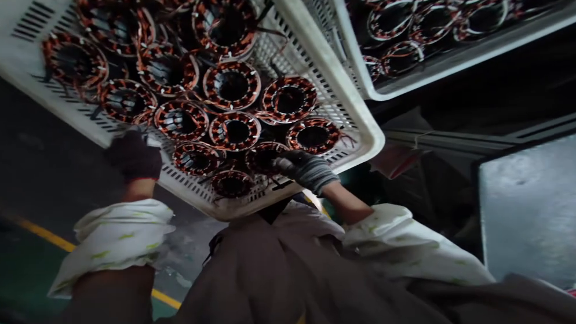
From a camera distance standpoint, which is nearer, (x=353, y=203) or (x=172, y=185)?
(x=353, y=203)

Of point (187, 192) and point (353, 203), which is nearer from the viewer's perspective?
point (353, 203)

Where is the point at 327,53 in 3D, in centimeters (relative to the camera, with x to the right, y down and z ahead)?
(5.2, -21.2, 31.6)

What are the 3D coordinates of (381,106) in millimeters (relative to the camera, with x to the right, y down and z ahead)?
(385, -311, 967)

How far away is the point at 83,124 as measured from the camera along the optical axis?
0.876ft

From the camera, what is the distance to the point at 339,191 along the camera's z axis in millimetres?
330

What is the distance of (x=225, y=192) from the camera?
471 mm

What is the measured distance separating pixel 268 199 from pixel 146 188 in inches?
9.99

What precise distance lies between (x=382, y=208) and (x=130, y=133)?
0.48 m

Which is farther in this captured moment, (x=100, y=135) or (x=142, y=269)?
(x=100, y=135)

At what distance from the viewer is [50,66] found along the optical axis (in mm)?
262

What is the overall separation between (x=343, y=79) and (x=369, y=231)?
0.30 metres

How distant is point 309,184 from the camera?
0.34m

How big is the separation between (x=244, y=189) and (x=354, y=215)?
26.6cm

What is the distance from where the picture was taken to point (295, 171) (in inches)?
14.05

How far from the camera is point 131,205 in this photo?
0.686 ft

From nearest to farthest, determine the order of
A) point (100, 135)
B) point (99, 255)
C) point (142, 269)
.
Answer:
point (99, 255) → point (142, 269) → point (100, 135)

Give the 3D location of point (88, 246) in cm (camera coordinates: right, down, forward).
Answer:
(-22.5, 12.8, 15.1)

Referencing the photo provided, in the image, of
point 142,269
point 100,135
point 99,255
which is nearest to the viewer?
point 99,255

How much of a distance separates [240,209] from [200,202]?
0.10 m

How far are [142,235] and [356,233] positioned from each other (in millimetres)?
308

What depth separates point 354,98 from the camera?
13.98 inches

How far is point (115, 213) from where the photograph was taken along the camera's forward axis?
191 mm
